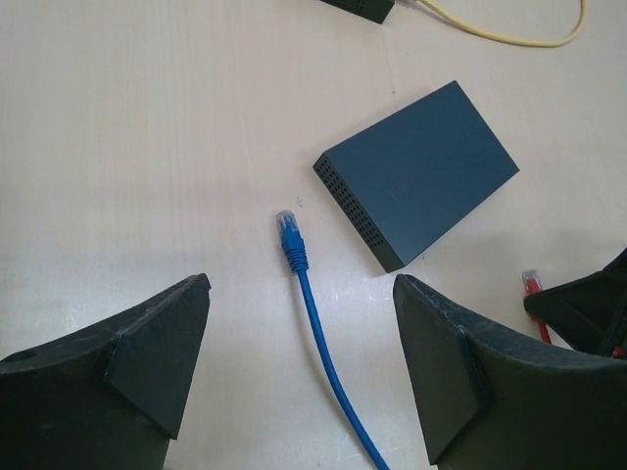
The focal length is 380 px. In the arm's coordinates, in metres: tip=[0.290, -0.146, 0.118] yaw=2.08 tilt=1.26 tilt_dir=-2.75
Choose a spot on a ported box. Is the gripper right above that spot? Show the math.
Ported box: pixel (406, 178)
Going straight down, the gripper lands at: (251, 320)
Gap right in the image ≈ 0.106 m
Gap up in the image ≈ 0.106 m
Image right, in the arm's axes = (cos(yaw), sin(yaw)) = (cos(2.08), sin(2.08)) = (-0.487, 0.873)
Image up, in the arm's axes = (-sin(yaw), cos(yaw)) = (-0.873, -0.487)
Move = gap right · image right + gap up · image up = 0.106 · (-0.487, 0.873) + 0.106 · (-0.873, -0.487) = (-0.144, 0.041) m
Goal = tip + move = (0.290, -0.146) + (-0.144, 0.041) = (0.146, -0.105) m
Distance to move = √((-0.144)² + 0.041²) = 0.150 m
Lined up (within 0.02 m)? 0.150 ≥ 0.02, so no
